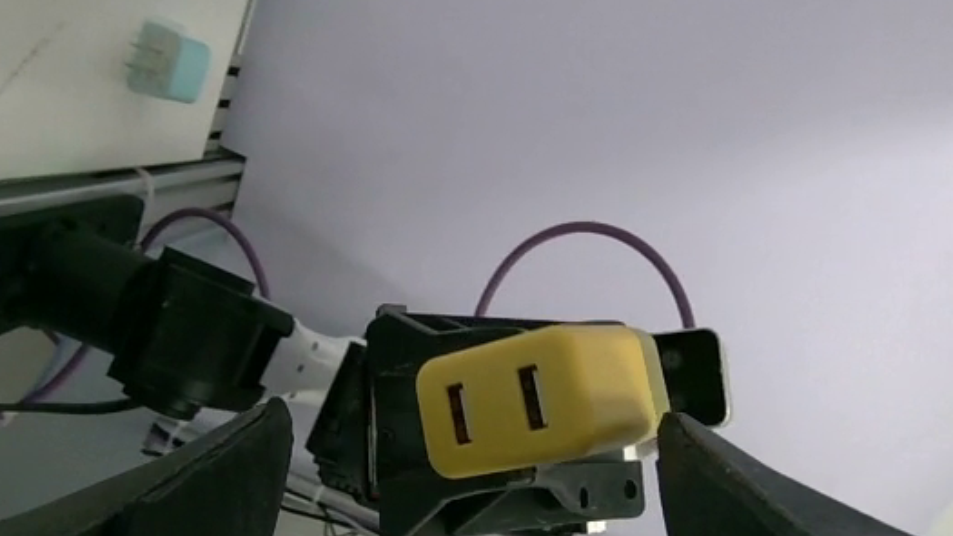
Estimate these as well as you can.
(1) Taking error as where the robot ended minus where it should be, in image x increasing rightward: if it should be at the plug at column 540, row 400 but ended at the pale blue adapter at column 162, row 60, is the error negative or positive? Return JSON.
Solution: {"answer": "negative"}
(2) Sweeping the plug at column 540, row 400 farther from the pale blue adapter at column 162, row 60: fingers go on which side of the plug at column 540, row 400, left or right, in the camera view? Return JSON.
Solution: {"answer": "left"}
(3) Suppose a cable pulls the pale blue adapter at column 162, row 60 and the plug at column 540, row 400 toward the lens at the same speed. Does the plug at column 540, row 400 arrive first? Return JSON.
Solution: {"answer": "yes"}
